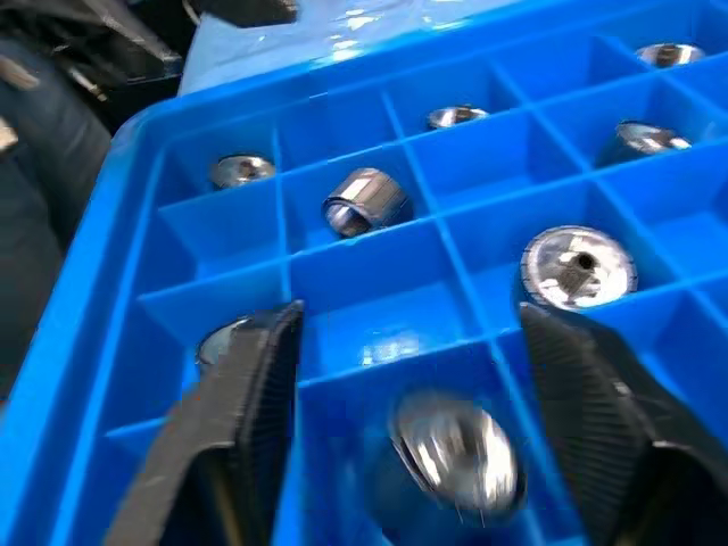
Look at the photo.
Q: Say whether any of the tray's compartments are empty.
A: Yes, some are empty.
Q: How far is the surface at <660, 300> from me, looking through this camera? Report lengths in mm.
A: 121 millimeters.
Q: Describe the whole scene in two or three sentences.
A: A blue plastic tray divided into square compartments fills most of the view, with shiny metal cylindrical parts sitting in some of the compartments. Two dark gripper fingers reach in from the bottom of the photo, with a blurred shiny metal part between them. Behind the tray there is some pale, shiny plastic-like material and dark, out-of-focus clutter.
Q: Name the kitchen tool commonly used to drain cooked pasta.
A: A colander
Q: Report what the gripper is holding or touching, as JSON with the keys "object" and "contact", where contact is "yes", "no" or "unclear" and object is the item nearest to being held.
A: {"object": "blurred shiny metal part", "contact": "unclear"}
